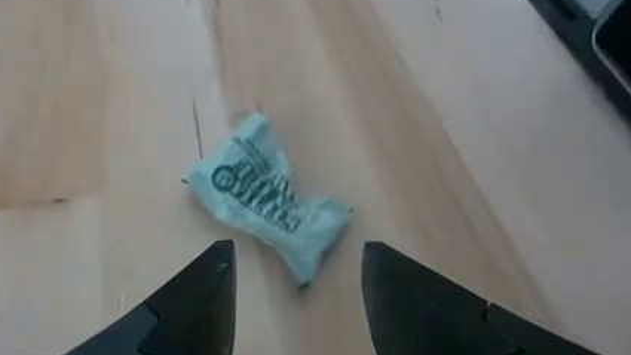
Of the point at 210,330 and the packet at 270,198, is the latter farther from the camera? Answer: Yes.
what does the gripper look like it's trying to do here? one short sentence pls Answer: It looks like it's about to pick up the small pale green packet.
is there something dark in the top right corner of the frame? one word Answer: Yes
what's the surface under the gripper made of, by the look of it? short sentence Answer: It looks like it's made of wood.
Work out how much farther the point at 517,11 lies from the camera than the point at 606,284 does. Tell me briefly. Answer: I'd say 6.6cm.
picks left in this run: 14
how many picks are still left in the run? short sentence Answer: There are 14 picks left in this run.
